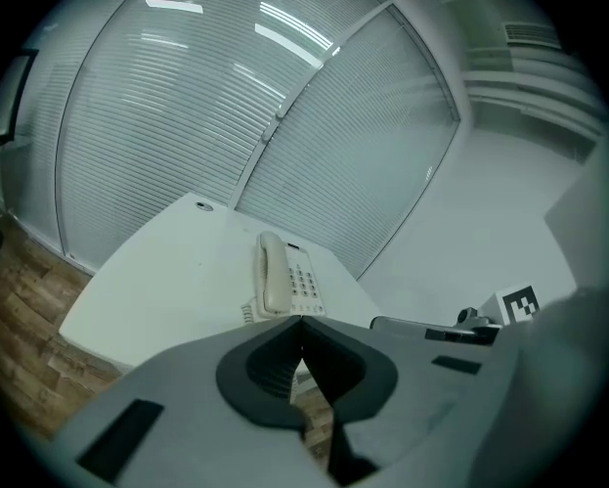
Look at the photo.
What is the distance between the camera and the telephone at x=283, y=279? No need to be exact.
0.27 m

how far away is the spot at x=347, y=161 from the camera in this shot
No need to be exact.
0.68 m

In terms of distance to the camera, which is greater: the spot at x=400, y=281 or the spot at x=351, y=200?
the spot at x=400, y=281

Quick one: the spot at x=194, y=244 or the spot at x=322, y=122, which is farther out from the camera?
the spot at x=322, y=122

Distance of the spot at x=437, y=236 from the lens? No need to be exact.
0.84 m

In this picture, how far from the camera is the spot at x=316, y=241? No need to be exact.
0.87 m

